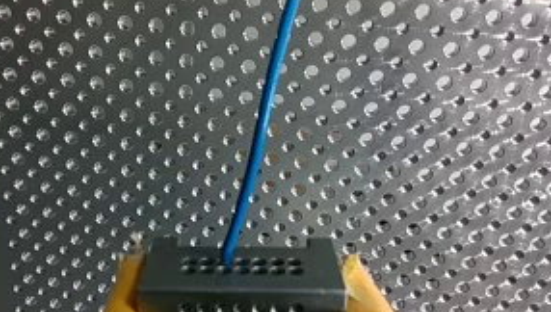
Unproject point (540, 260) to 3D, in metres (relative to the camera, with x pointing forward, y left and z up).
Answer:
(0.402, -0.178, -0.071)

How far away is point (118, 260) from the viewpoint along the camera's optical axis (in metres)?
0.427

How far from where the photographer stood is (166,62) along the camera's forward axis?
374 millimetres

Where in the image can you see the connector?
[243,276]

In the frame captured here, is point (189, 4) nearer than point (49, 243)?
Yes

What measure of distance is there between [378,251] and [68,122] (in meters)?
0.234

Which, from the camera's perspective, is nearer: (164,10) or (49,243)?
(164,10)

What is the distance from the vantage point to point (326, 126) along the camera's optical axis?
0.381 m

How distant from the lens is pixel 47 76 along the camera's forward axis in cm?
38.2

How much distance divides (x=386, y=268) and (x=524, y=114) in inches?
5.35

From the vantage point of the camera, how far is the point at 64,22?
1.217 ft

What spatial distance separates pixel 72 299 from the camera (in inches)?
17.38

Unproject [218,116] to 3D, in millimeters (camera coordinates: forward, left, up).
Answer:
(384, 38, 26)

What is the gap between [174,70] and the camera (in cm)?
37.5

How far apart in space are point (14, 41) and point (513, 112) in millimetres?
320

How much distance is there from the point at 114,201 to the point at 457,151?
0.774 ft

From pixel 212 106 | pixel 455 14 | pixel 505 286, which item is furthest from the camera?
pixel 505 286

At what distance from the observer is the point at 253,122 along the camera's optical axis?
1.255 feet
